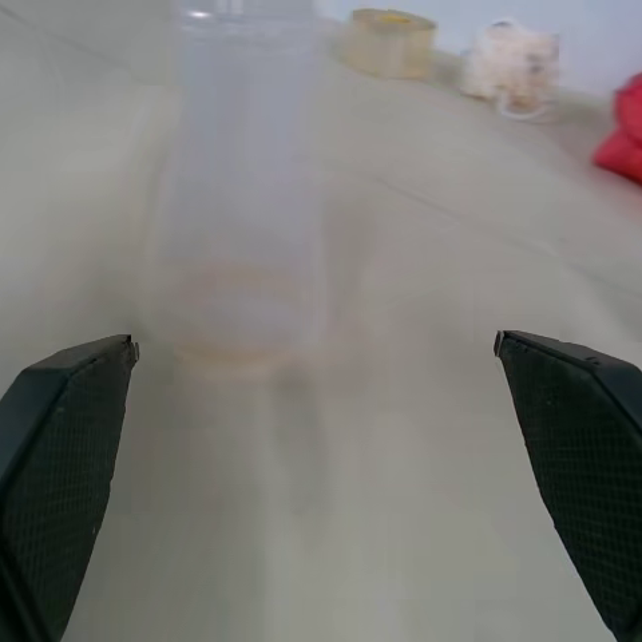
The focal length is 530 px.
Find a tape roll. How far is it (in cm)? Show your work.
Pixel: (389, 39)
Edge pixels: (342, 39), (432, 49)
Apparent size = sqrt((432 - 342)^2 + (49 - 39)^2) = 91 px
Real size ≈ 10.3 cm
Distance from the camera = focal length * real size / apparent size = 530 * 10.3 / 91 = 60.0 cm
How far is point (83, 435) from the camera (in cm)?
7.5
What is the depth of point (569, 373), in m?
0.079
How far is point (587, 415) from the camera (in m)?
0.074
